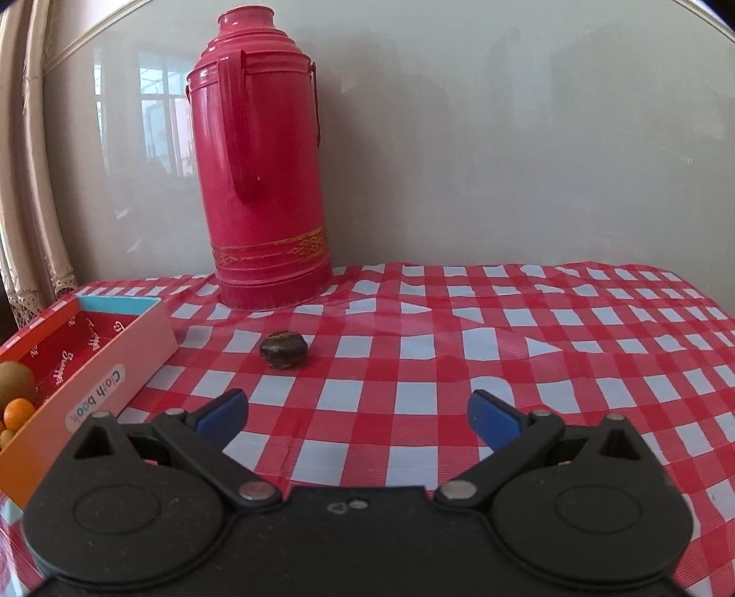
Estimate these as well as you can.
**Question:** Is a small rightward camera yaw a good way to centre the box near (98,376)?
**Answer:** no

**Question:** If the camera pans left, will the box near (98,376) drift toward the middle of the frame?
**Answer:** yes

